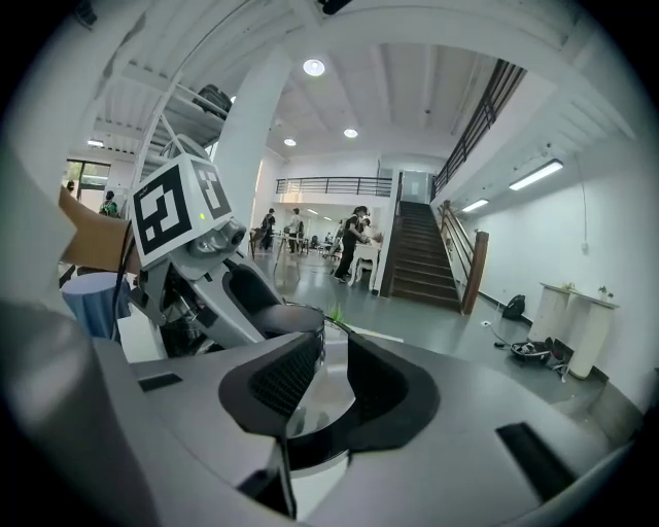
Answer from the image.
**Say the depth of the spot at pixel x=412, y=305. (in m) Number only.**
2.122

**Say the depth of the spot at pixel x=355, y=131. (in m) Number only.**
5.035

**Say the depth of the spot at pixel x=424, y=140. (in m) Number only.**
4.998

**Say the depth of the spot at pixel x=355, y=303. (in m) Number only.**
2.064

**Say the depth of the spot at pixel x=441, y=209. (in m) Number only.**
4.079

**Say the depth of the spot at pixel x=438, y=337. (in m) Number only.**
1.325

